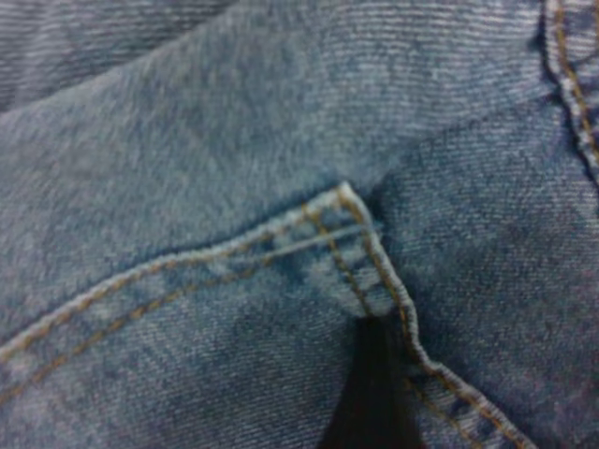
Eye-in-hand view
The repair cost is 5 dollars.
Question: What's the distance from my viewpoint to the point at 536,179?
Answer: About 114 mm

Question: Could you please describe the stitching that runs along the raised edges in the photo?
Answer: It runs in golden-brown lines that follow the edges, doubled up in places.

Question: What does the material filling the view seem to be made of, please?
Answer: It seems to be made of woven cotton fabric.

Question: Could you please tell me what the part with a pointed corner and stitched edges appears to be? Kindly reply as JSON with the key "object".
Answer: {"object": "pocket"}

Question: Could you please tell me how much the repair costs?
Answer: The repair costs 5 dollars.

